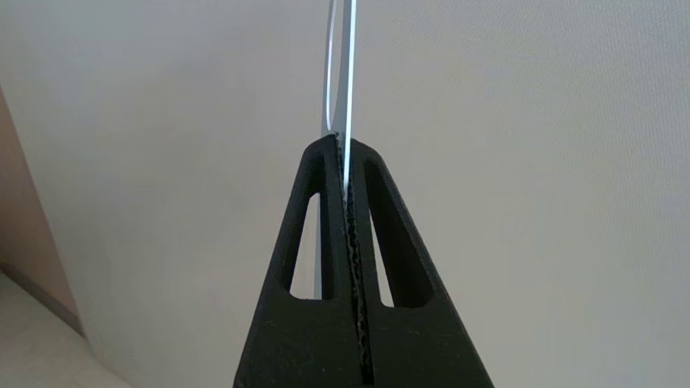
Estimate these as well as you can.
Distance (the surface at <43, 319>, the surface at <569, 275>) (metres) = 0.975
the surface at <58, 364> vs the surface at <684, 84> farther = surface at <58, 364>
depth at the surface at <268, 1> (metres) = 0.283
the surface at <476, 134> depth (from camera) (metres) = 0.268
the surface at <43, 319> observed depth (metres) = 0.915
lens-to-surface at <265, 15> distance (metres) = 0.289
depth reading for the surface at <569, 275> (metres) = 0.293
